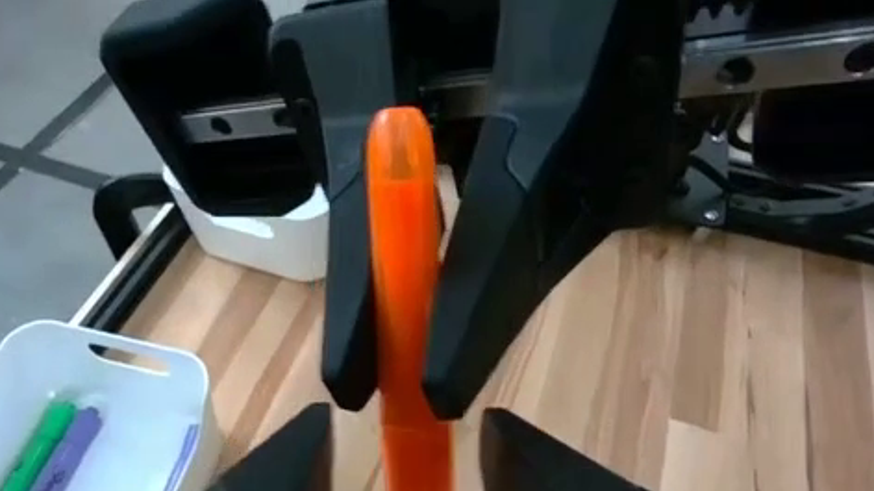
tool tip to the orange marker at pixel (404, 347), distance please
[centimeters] About 2.2 centimeters.
